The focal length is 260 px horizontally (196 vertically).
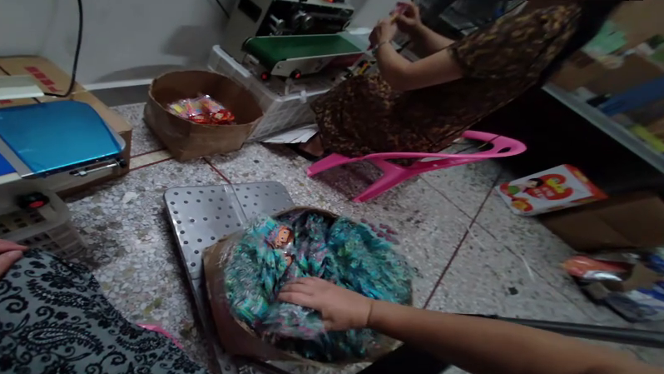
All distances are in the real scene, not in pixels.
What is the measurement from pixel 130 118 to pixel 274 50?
620 millimetres

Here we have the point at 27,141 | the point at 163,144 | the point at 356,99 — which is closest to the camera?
the point at 27,141

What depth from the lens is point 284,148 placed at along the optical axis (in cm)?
129.2

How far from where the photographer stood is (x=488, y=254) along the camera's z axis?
5.915 ft

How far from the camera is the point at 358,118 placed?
3.666 feet

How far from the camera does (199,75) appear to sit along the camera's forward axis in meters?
0.89

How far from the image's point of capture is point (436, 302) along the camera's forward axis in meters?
1.26

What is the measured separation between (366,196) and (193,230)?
2.938 ft

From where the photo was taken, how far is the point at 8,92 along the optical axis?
263 millimetres

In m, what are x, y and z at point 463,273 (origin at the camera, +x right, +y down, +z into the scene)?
(0.605, 0.573, 1.531)

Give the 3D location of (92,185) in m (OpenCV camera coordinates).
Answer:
(-0.705, -0.017, 0.617)

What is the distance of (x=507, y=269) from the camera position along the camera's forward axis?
1.83 m

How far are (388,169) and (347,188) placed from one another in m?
0.24

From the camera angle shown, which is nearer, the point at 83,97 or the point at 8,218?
the point at 8,218

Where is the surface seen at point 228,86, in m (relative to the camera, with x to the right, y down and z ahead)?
(-0.395, -0.520, 1.004)

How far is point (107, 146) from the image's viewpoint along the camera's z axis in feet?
1.05

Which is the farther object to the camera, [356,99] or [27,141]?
[356,99]

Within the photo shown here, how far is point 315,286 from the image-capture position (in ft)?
1.25

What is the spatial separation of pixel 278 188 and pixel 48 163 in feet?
2.28

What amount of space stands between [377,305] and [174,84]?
1007mm

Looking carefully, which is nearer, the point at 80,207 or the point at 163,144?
the point at 80,207

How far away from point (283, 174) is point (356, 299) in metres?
0.89

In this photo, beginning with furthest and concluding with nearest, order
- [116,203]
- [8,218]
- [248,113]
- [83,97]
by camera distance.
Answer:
[248,113]
[116,203]
[83,97]
[8,218]
